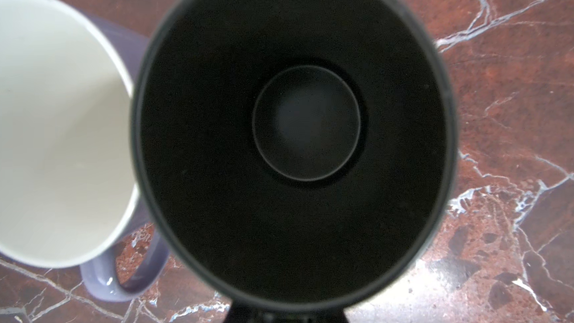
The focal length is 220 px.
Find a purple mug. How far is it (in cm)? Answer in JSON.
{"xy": [39, 125], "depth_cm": 10.5}
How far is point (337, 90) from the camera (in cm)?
13.2
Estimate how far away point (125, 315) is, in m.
0.186
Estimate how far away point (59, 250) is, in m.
0.082
